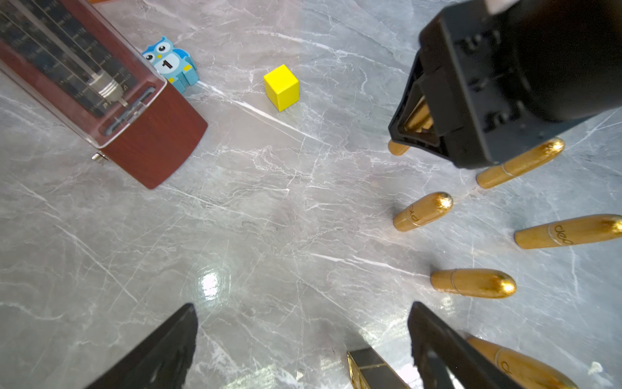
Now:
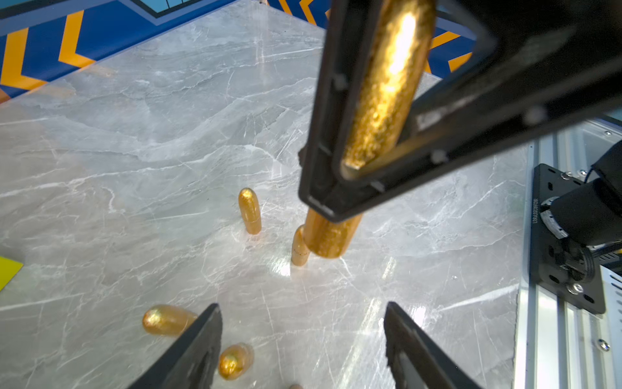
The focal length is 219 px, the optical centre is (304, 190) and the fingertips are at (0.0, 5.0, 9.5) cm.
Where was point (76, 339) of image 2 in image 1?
[321, 176]
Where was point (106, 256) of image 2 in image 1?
[351, 127]
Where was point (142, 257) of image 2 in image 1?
[377, 145]
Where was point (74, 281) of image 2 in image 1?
[326, 132]
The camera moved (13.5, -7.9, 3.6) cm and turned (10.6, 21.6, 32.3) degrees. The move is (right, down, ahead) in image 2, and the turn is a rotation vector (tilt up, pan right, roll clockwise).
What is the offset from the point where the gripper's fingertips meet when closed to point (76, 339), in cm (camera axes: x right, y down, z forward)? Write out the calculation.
Same point in image 1: (321, 176)
Lens distortion: small
With the camera's turn undone = (321, 176) rotated by (-10.6, -21.6, -32.3) degrees = (241, 232)
Shift in x = 241 − 76 = 165 px
Pixels from centre = 241 − 304 = -63 px
Depth = (focal length × move right − pixels from centre × move ahead) / shift = (219 × 13.5 − (-63) × 3.6) / 165 = (2956.5 − (-226.8)) / 165 = 3183.3 / 165 = 19.3 cm
Right of the camera ≈ -20.1 cm
Down from the camera ≈ 12.5 cm
Offset = (right, down, depth) − fingertips = (-20.1, 12.5, 19.3) − (0.0, 5.0, 9.5) = (-20.1, 7.5, 9.8) cm
Would the fingertips close on that exact spot? no
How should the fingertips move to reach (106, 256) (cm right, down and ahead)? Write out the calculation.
Same point in image 1: (351, 127)
Lens distortion: small
With the camera's turn undone = (351, 127) rotated by (-10.6, -21.6, -32.3) degrees = (242, 175)
Shift in x = 242 − 106 = 136 px
Pixels from centre = 242 − 304 = -62 px
Depth = (focal length × move right − pixels from centre × move ahead) / shift = (219 × 13.5 − (-62) × 3.6) / 136 = (2956.5 − (-223.2)) / 136 = 3179.7 / 136 = 23.4 cm
Right of the camera ≈ -21.3 cm
Down from the camera ≈ 6.7 cm
Offset = (right, down, depth) − fingertips = (-21.3, 6.7, 23.4) − (0.0, 5.0, 9.5) = (-21.3, 1.7, 13.9) cm
Would the fingertips close on that exact spot? no
